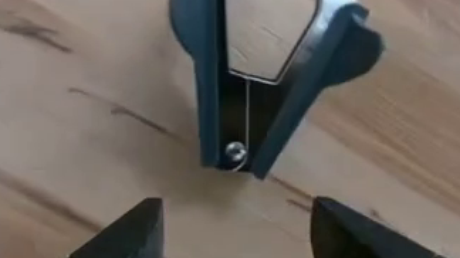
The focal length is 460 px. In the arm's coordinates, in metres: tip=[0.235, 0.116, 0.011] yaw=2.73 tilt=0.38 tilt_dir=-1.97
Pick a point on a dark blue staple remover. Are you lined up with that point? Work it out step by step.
Dark blue staple remover: pixel (253, 107)
Spot straight below the gripper: (236, 202)
Gap right in the image ~ 0.004 m
Gap up in the image ~ 0.026 m
Image right, in the arm's axes = (cos(yaw), sin(yaw)) = (cos(2.73), sin(2.73)) = (-0.916, 0.400)
Image up, in the arm's axes = (-sin(yaw), cos(yaw)) = (-0.400, -0.916)
Move = gap right * image right + gap up * image up = 0.004 * (-0.916, 0.400) + 0.026 * (-0.400, -0.916) = (-0.014, -0.022) m
Target = tip + move = (0.235, 0.116) + (-0.014, -0.022) = (0.221, 0.094) m
Length of the move = sqrt((-0.014)**2 + (-0.022)**2) = 0.026 m
Lined up (within 0.02 m)? 0.026 >= 0.02, so no
